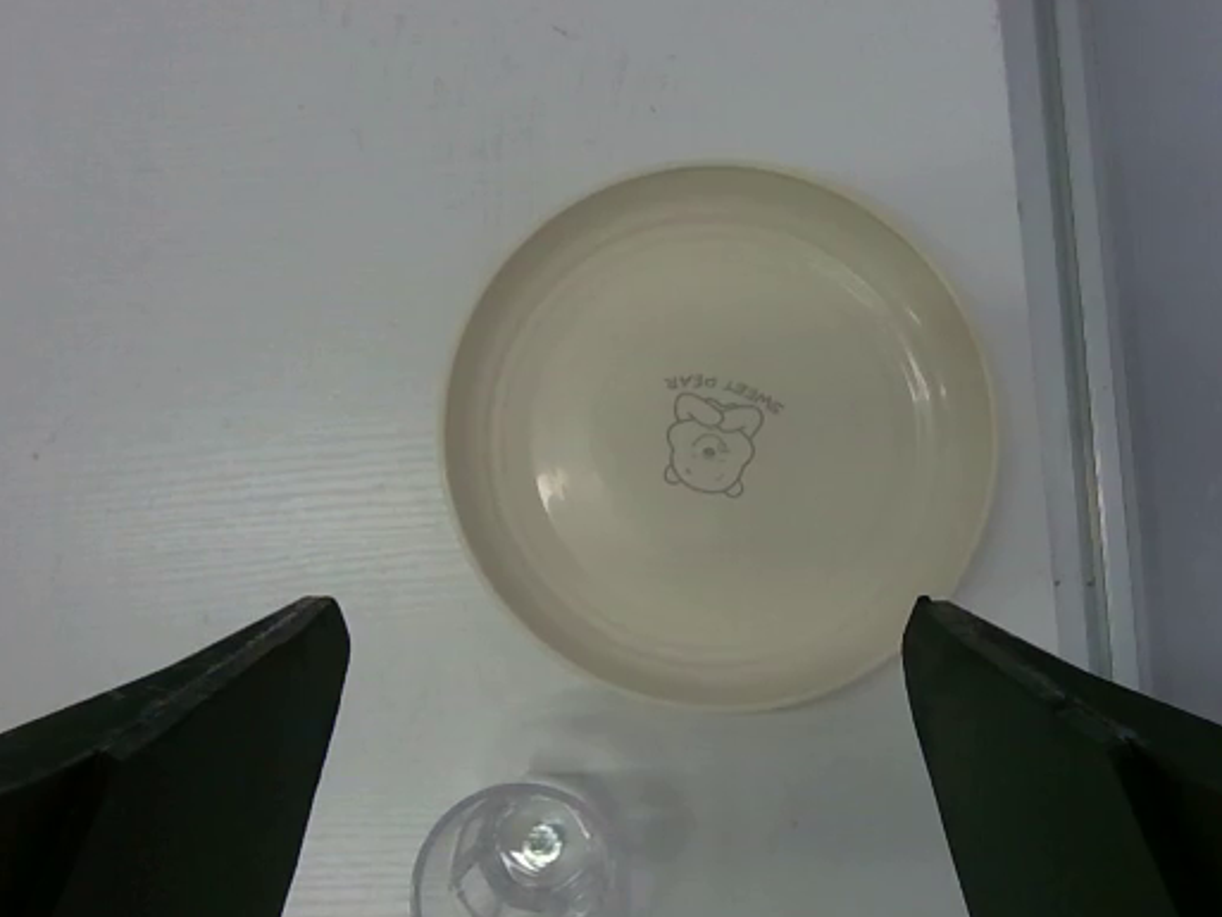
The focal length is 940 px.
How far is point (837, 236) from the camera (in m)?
0.356
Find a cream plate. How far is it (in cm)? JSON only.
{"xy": [718, 432], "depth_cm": 35.2}
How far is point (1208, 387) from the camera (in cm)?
34.8
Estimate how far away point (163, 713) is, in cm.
9.5
